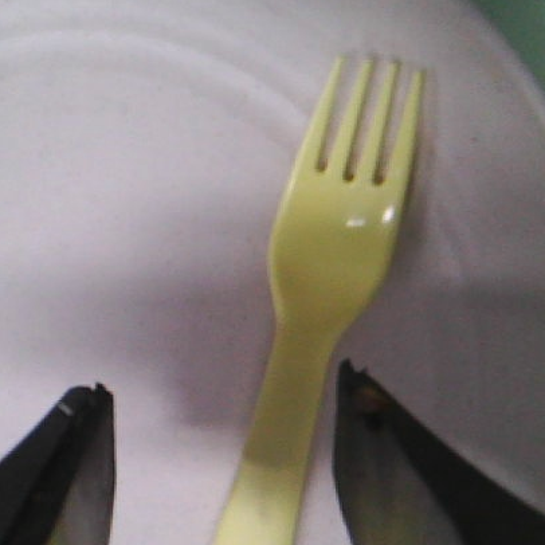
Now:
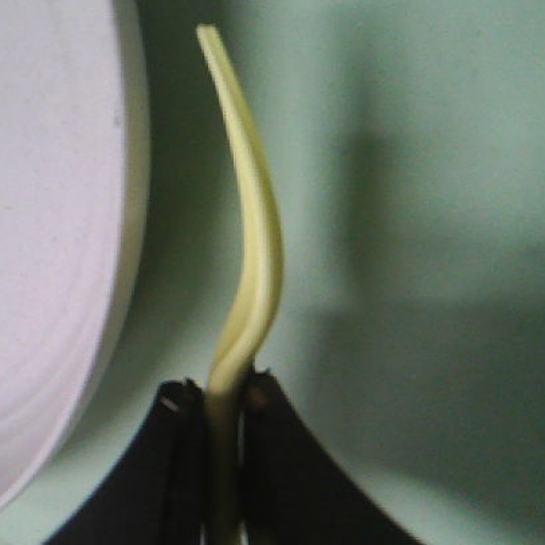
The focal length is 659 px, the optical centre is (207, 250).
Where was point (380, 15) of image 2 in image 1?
out of view
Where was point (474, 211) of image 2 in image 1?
out of view
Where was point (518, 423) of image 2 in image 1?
out of view
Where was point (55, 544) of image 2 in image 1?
on the gripper
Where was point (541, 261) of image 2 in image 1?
out of view
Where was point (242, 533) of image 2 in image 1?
on the gripper
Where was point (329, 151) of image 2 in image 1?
out of view
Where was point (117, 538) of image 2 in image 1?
on the gripper
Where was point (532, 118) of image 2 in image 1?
out of view
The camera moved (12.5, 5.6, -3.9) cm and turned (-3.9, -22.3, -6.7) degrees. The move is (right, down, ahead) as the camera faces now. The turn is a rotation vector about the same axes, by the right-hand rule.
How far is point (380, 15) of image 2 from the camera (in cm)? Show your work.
Match in image 1: out of view, so can't triangulate
Depth ≈ 12.4 cm
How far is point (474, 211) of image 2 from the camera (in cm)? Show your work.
Match in image 1: out of view, so can't triangulate
Depth ≈ 12.0 cm
